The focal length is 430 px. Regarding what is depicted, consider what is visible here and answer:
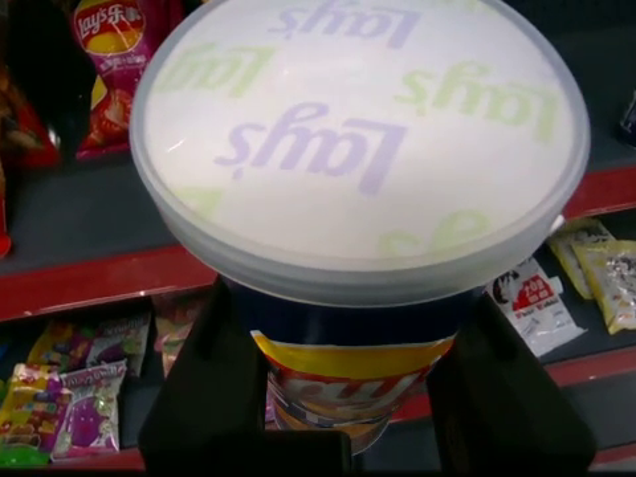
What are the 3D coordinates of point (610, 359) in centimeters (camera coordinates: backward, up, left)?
(-72.3, -20.2, -48.7)

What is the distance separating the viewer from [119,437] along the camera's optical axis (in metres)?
0.658

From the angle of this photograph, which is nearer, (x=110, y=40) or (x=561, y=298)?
(x=110, y=40)

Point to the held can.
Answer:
[362,133]

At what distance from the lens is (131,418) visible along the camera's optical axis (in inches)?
26.90

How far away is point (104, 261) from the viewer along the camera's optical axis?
1.180 feet

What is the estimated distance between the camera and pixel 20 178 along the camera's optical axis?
0.467 meters

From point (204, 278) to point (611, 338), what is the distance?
2.324 ft

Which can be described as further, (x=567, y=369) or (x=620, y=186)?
(x=567, y=369)

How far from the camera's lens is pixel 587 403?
105.7 centimetres

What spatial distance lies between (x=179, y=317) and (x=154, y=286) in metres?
0.447

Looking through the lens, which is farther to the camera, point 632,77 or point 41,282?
point 632,77

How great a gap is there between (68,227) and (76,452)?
44.0cm

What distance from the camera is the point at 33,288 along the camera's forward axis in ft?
1.190

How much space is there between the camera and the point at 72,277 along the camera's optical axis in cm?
36.1

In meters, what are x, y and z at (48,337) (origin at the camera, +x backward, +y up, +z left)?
(-0.790, -0.185, 0.505)

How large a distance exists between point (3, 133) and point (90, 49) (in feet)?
0.447

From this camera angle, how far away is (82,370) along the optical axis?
70.9cm
